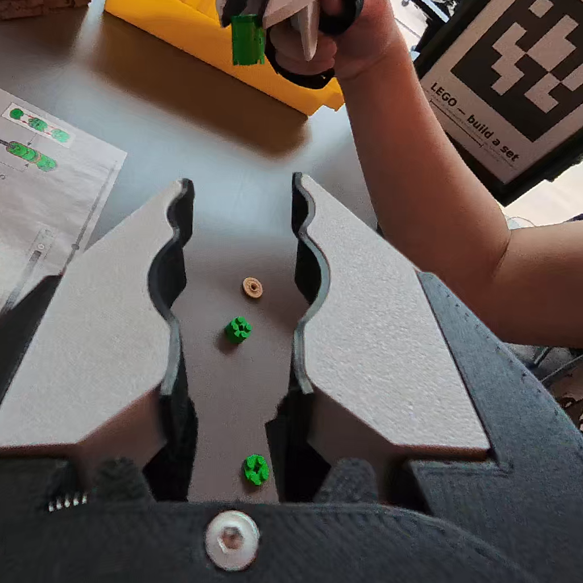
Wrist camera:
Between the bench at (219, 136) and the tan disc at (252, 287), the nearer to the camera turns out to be the tan disc.
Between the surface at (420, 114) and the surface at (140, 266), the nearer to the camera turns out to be the surface at (140, 266).
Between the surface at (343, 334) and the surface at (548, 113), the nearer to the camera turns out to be the surface at (343, 334).
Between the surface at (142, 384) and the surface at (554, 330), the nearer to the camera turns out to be the surface at (142, 384).
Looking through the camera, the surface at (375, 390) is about 7.5 cm away.
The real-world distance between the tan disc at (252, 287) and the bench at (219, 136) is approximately 16.7 cm.
